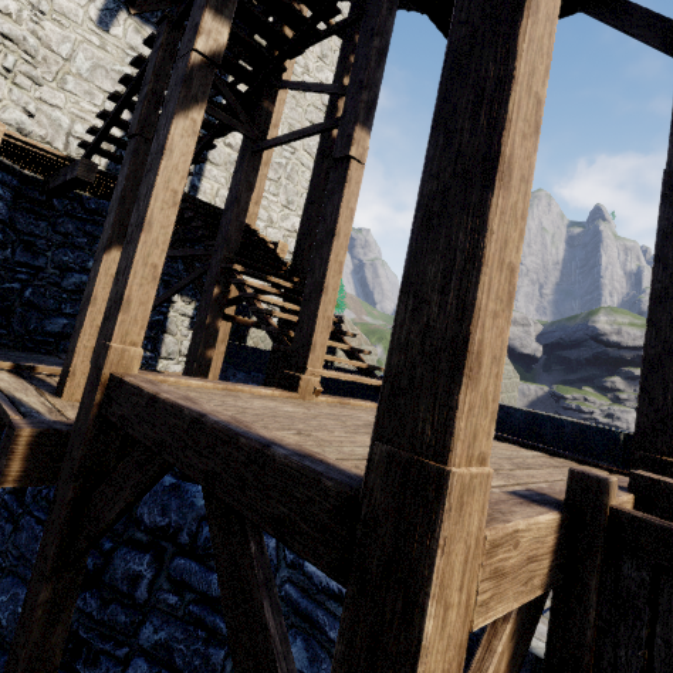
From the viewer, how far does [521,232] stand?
1612 mm

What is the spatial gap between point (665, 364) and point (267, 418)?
3731mm

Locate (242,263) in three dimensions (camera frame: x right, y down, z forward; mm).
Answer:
(-1483, -1158, 6988)

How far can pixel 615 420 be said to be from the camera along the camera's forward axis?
248 feet

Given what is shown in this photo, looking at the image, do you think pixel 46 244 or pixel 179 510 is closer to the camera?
pixel 179 510

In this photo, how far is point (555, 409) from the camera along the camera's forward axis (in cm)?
7852

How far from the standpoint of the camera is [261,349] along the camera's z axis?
9.96 meters

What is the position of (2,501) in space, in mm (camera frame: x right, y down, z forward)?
(-3627, 1768, 5066)

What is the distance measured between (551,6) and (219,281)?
18.7ft

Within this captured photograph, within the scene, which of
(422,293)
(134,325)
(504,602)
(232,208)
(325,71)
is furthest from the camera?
(325,71)

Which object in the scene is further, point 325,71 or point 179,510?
point 325,71

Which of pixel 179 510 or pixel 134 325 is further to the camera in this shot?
pixel 179 510

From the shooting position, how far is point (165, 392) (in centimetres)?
302

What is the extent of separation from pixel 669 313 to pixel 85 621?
19.5 feet

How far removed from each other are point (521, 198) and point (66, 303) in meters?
9.83

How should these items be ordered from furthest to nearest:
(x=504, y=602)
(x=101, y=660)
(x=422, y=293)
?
(x=101, y=660) > (x=504, y=602) > (x=422, y=293)

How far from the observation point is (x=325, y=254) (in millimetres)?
5108

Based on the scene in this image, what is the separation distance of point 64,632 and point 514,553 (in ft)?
11.4

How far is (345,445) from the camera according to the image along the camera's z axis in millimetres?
2859

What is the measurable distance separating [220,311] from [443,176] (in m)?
5.59

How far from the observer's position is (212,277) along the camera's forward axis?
6.77m

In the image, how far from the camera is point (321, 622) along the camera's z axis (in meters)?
3.21

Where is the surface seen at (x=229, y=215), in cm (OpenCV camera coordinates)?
(-165, -187, 679)
